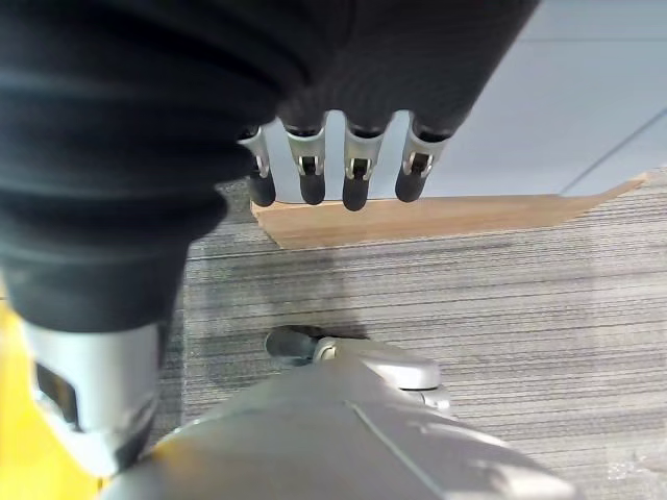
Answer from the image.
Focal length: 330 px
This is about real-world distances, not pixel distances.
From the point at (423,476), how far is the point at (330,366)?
Around 0.18 m, point to point.
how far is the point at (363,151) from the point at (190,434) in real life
0.13 m or so.
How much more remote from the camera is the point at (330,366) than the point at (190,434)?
The point at (330,366) sits 0.18 m further back.
